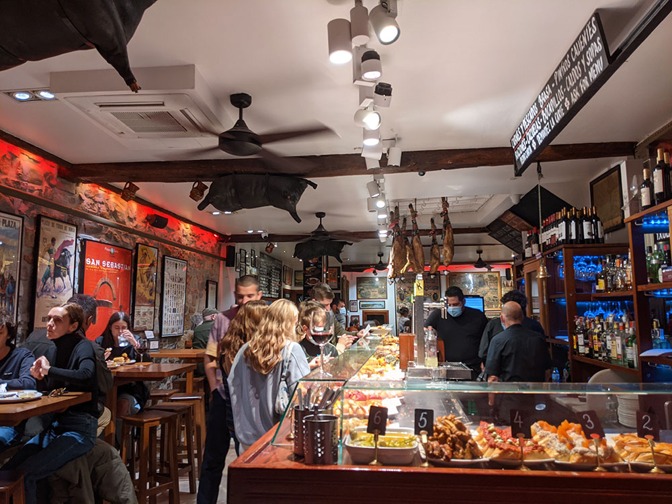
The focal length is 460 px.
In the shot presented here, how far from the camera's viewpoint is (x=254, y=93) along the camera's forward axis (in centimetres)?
382

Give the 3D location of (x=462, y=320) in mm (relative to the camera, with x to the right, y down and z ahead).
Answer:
(1525, 833, 5574)

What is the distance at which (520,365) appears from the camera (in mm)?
4113

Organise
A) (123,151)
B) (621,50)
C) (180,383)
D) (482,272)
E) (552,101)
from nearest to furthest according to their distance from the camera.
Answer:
(621,50) → (552,101) → (123,151) → (180,383) → (482,272)

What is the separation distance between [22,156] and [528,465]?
18.1ft

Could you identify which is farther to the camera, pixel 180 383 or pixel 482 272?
pixel 482 272

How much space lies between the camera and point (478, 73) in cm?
354

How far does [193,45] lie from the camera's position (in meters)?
3.15

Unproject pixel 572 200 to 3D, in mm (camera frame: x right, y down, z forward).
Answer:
(3380, -734, 6574)

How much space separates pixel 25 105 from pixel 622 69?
194 inches

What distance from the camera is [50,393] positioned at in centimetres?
339

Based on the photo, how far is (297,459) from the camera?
1.85m

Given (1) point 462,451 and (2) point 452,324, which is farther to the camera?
(2) point 452,324

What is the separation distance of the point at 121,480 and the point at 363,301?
12.5 meters

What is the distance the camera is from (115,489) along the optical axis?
3.53 meters

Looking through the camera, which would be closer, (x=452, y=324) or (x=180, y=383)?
(x=452, y=324)

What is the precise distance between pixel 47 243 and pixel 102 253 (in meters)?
1.09

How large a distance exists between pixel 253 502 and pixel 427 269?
13756 mm

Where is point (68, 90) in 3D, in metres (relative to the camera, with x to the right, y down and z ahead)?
(-1.99, -1.20, 3.43)

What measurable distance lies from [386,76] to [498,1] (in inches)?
40.4

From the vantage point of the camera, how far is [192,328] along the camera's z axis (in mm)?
9078

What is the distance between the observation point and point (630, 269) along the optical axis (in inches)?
174

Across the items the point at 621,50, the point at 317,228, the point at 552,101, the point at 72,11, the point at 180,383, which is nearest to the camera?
the point at 72,11
